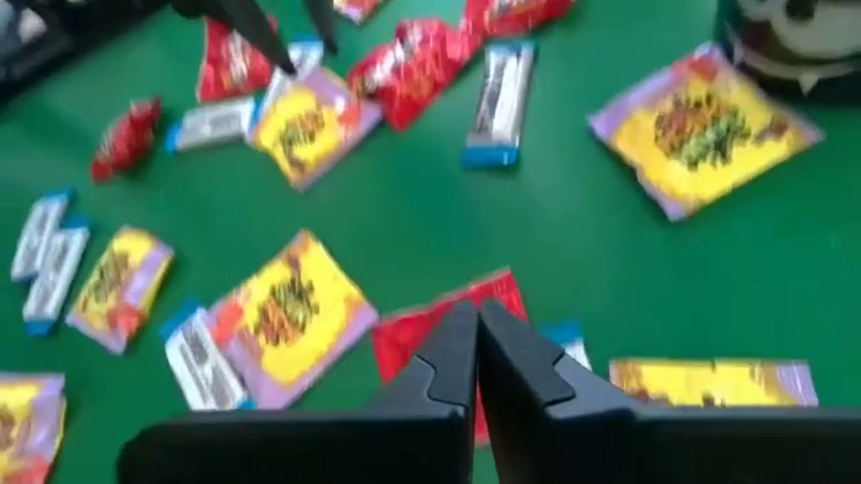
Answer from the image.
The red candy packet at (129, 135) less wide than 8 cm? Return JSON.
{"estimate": true}
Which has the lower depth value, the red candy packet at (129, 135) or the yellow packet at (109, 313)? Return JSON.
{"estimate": "yellow packet"}
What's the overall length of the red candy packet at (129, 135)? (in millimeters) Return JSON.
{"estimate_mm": 85}
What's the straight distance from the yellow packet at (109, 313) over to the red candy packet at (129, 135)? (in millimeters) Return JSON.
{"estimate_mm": 154}
